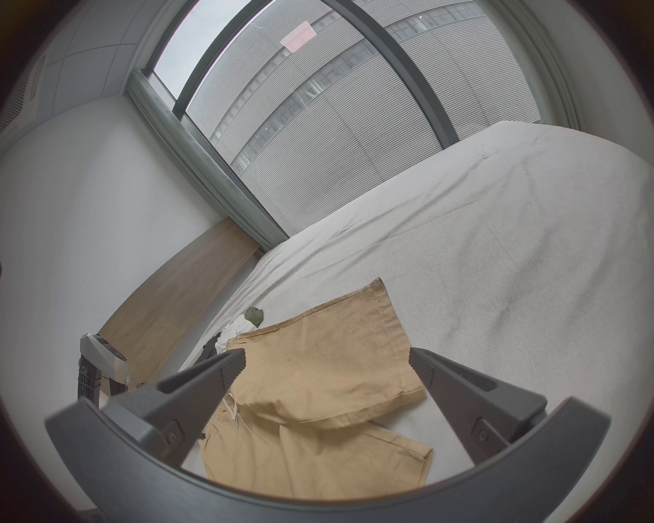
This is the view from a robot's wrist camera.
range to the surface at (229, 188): 119.6 cm
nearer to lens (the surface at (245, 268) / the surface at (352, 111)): the surface at (352, 111)
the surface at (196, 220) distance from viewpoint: 121.6 cm
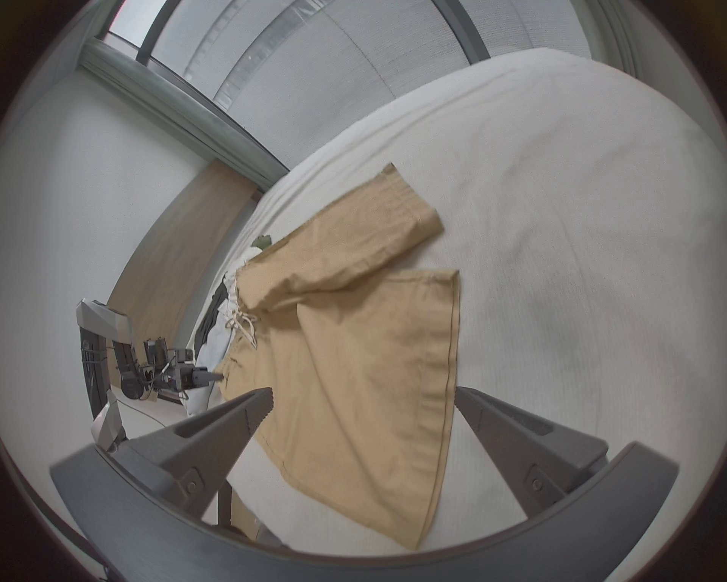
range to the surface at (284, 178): 114.6 cm
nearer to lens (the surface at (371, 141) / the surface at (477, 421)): the surface at (477, 421)
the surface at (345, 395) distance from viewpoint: 15.9 cm
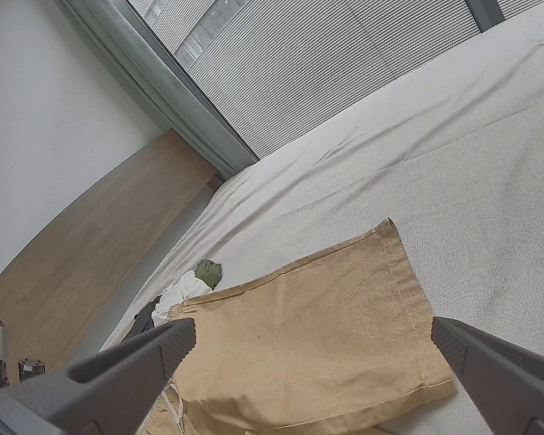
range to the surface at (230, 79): 130.0 cm
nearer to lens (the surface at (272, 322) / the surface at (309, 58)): the surface at (272, 322)
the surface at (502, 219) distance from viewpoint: 19.7 cm
